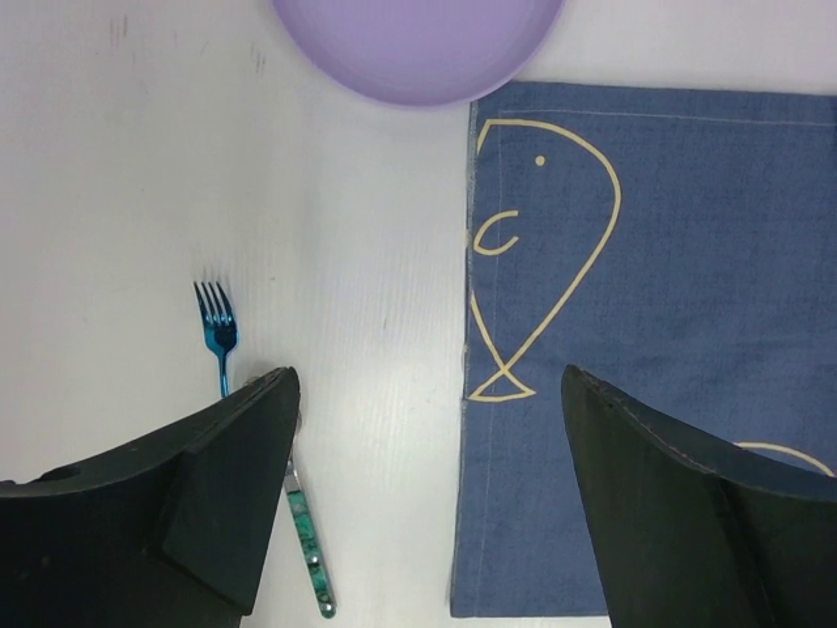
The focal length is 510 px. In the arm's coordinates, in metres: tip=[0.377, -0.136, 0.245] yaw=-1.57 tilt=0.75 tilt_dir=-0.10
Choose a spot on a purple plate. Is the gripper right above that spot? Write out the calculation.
Purple plate: at (408, 52)
Going straight down, the gripper lands at: (402, 302)
Offset right in the picture ~ 0.005 m
Offset up in the picture ~ 0.170 m
Picture right, in the arm's axes = (cos(yaw), sin(yaw)) = (cos(-1.57), sin(-1.57)) = (0.001, -1.000)
Picture up, in the arm's axes = (-sin(yaw), cos(yaw)) = (1.000, 0.001)
Move = offset right * picture right + offset up * picture up = 0.005 * (0.001, -1.000) + 0.170 * (1.000, 0.001) = (0.170, -0.005) m
New position = tip + move = (0.377, -0.136) + (0.170, -0.005) = (0.547, -0.141) m
Distance to move = sqrt(0.170**2 + (-0.005)**2) = 0.170 m
Lined up (within 0.02 m)? 0.170 >= 0.02, so no
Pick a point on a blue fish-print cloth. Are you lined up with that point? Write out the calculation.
Blue fish-print cloth: at (651, 249)
Going straight down, the gripper lands at: (402, 302)
Offset right in the picture ~ 0.183 m
Offset up in the picture ~ 0.038 m
Picture right, in the arm's axes = (cos(yaw), sin(yaw)) = (cos(-1.57), sin(-1.57)) = (0.001, -1.000)
Picture up, in the arm's axes = (-sin(yaw), cos(yaw)) = (1.000, 0.001)
Move = offset right * picture right + offset up * picture up = 0.183 * (0.001, -1.000) + 0.038 * (1.000, 0.001) = (0.038, -0.183) m
New position = tip + move = (0.377, -0.136) + (0.038, -0.183) = (0.415, -0.319) m
Distance to move = sqrt(0.038**2 + (-0.183)**2) = 0.187 m
Lined up (within 0.02 m)? 0.187 >= 0.02, so no
